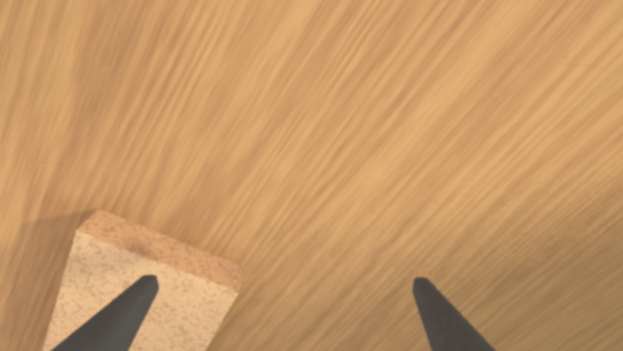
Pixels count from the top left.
Find the gripper displacement, left-right and up-down in the camera view, that aligns it with the box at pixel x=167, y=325. I need it in cm. No need to be exact.
left 9, down 9
Could you tell me the side and height adjustment to line the gripper up with the spot at pixel x=534, y=297? I need it in cm. No need to be exact.
right 19, down 10
From the wrist camera, does the spot at pixel x=106, y=251 show up left or right of the gripper?
left
